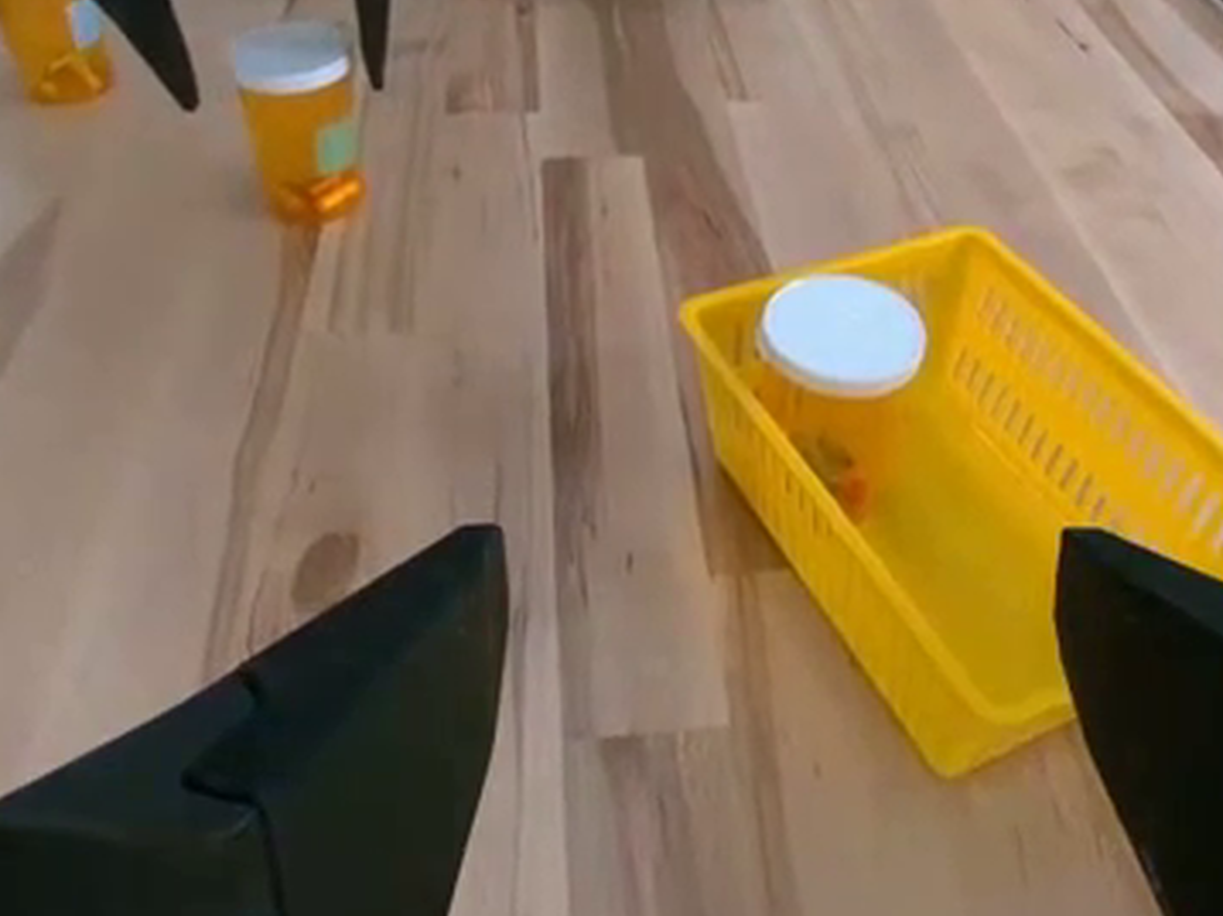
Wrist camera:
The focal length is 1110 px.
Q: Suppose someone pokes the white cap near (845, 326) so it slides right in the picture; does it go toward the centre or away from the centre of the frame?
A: away from the centre
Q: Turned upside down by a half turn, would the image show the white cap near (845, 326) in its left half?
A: yes
